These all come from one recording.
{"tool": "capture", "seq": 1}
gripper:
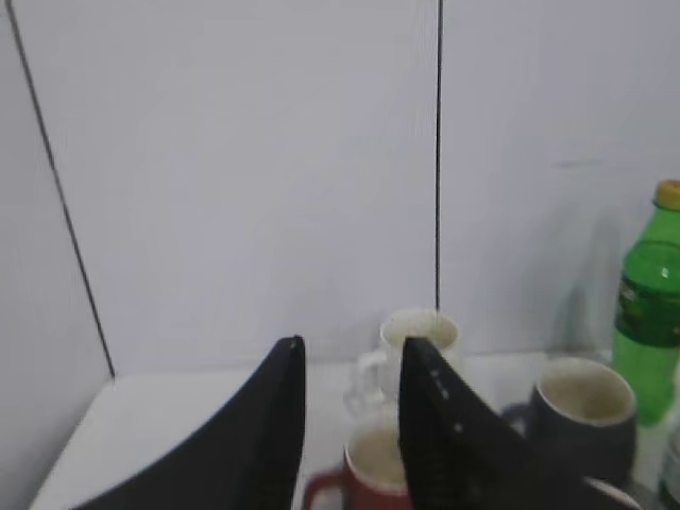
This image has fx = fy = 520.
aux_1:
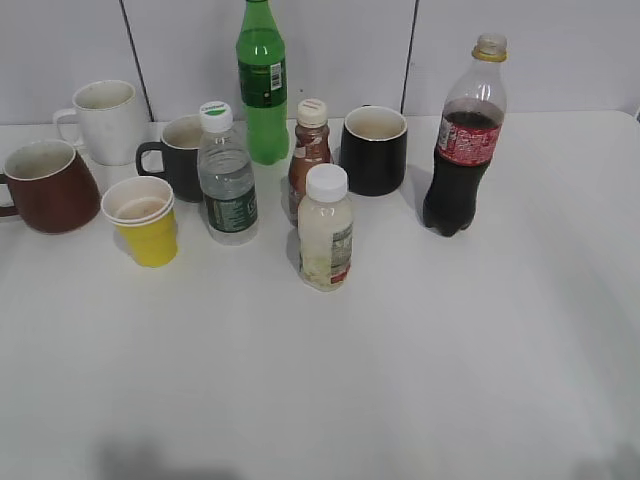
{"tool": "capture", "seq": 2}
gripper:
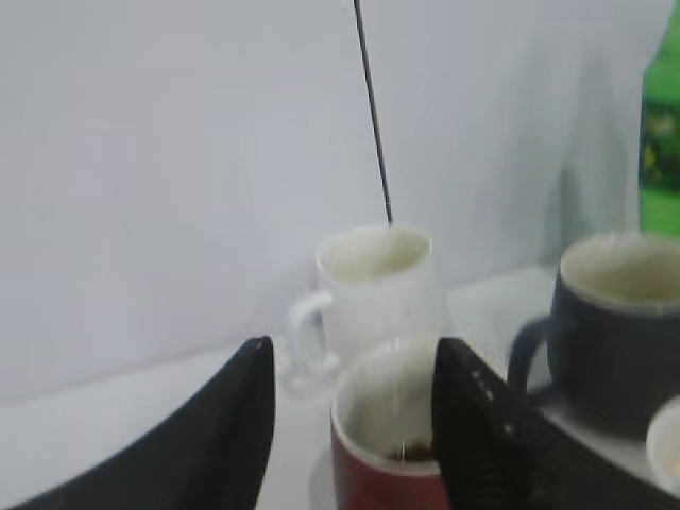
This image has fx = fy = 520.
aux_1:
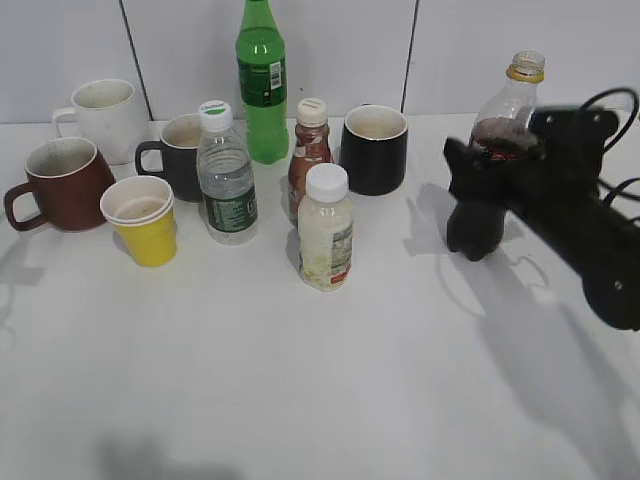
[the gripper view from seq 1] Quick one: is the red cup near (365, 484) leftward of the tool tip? No.
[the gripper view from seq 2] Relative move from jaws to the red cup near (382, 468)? To get to the red cup near (382, 468): 13 millimeters to the right, 75 millimeters down and 53 millimeters forward.
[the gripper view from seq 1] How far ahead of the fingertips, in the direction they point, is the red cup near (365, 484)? Roughly 187 millimeters ahead of the tips.
